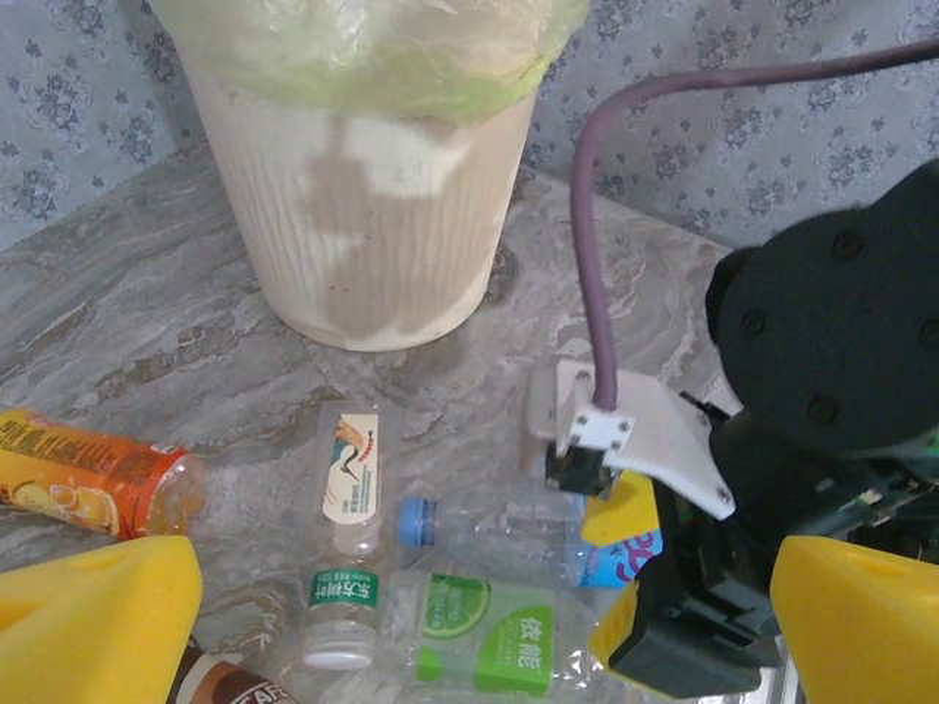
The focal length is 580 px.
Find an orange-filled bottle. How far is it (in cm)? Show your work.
Position in the image: (88, 477)
Endpoints: (86, 526), (107, 434)
Apparent size = √((107 - 86)² + (526 - 434)²) = 94 px
Physical size ≈ 5.6 cm
Depth = focal length · physical size / apparent size = 580 · 5.6 / 94 = 34.6 cm
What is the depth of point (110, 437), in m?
0.365
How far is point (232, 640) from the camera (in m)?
0.348
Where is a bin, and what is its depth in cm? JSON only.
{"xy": [367, 191], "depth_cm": 35.5}
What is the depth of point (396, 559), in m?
0.389
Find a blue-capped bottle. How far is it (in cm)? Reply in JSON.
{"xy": [499, 536], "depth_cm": 40.8}
